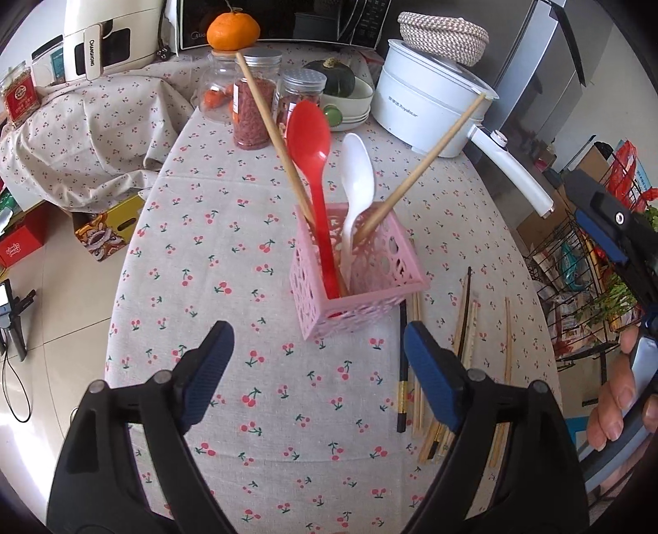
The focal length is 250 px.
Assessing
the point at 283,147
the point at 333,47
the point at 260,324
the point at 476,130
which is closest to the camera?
the point at 283,147

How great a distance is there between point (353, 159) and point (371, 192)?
24 mm

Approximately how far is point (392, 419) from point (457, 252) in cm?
23.8

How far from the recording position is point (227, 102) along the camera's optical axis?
34.7 centimetres

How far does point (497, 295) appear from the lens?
293 mm

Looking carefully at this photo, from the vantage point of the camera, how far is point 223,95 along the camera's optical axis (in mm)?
329

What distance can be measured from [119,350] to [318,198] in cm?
22.7

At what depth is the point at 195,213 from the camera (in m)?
0.265

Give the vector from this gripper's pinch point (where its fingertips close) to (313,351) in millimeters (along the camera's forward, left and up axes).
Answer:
(88, 3, -49)

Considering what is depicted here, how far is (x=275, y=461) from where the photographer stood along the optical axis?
158 mm

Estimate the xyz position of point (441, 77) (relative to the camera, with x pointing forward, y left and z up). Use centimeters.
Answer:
(28.3, -19.2, 28.2)

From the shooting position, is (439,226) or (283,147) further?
(439,226)

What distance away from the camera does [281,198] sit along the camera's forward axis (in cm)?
30.2

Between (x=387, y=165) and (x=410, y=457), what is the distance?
403 millimetres

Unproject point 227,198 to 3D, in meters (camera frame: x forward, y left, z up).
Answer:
(0.285, 0.109, 0.072)

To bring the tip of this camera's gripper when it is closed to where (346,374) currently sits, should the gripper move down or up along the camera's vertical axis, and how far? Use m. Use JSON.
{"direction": "down", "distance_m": 0.071}

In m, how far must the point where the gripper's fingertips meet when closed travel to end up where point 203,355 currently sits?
0.064

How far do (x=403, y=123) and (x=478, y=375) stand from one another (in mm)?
436

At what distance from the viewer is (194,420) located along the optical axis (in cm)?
6.3

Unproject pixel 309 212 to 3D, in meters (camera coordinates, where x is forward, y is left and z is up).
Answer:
(0.164, 0.006, 0.030)

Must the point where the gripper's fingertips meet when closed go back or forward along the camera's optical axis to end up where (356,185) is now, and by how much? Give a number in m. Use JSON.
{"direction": "forward", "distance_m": 0.026}

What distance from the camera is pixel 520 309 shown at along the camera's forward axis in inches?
11.27

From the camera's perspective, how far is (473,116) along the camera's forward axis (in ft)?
1.076

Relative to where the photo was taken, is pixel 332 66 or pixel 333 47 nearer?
pixel 332 66

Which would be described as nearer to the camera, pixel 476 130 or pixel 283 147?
pixel 283 147

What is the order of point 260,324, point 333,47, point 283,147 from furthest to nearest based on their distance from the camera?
point 333,47 > point 260,324 > point 283,147

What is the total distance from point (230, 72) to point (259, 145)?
13.8cm
